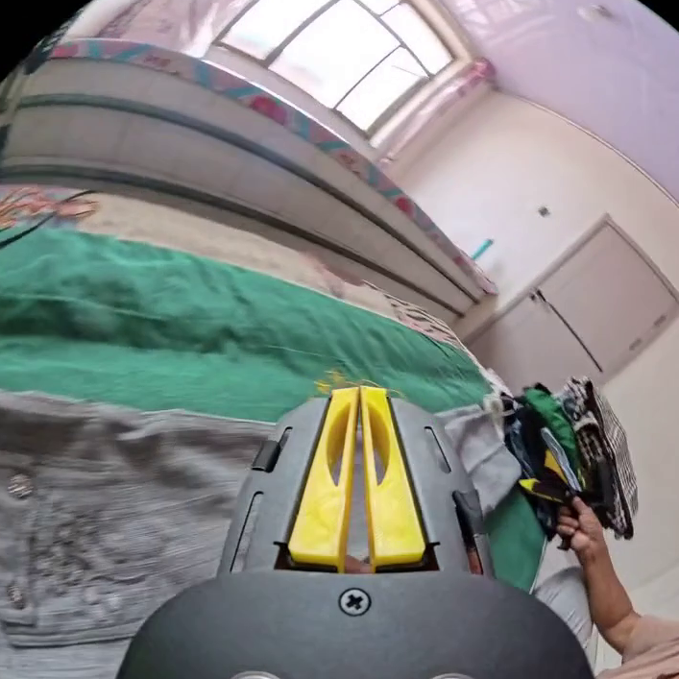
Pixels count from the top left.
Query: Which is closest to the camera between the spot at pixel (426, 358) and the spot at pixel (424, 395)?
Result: The spot at pixel (424, 395).
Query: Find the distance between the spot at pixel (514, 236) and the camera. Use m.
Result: About 2.98 m.
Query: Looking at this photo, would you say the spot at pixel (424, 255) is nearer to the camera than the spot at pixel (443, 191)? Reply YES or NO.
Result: YES.
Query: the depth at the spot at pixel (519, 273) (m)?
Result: About 2.93 m.
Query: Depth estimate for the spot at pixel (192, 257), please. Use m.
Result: About 0.51 m.
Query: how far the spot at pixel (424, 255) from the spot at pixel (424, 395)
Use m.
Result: About 1.80 m.
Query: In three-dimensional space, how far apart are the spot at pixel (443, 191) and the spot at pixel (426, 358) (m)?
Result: About 3.89 m.
